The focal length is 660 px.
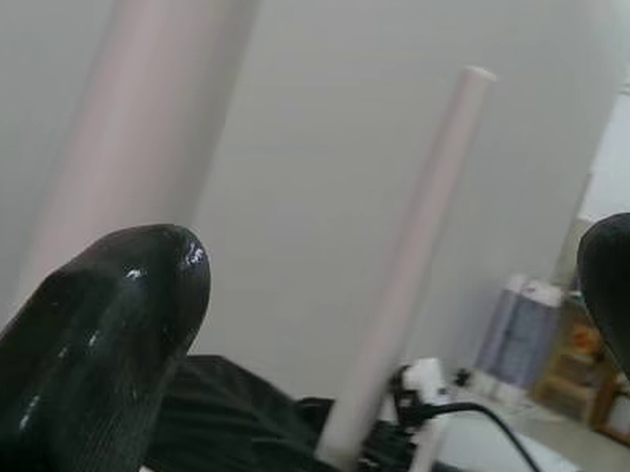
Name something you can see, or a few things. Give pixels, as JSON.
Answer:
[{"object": "standing legs", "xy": [186, 55]}]

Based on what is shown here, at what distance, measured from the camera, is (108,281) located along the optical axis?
73 millimetres

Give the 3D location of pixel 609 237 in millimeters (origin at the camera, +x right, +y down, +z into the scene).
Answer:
(43, 0, 95)

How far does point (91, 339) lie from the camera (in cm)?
6.7

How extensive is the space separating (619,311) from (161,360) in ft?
0.20

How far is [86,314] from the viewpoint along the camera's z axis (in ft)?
0.22

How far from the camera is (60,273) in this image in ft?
0.24

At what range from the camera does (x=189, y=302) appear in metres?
0.09

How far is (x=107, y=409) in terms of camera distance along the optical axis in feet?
0.23

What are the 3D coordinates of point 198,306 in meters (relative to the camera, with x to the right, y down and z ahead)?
(-0.017, 0.010, 0.098)

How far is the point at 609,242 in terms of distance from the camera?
0.09 m

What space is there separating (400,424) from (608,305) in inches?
14.57

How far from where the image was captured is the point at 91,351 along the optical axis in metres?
0.07
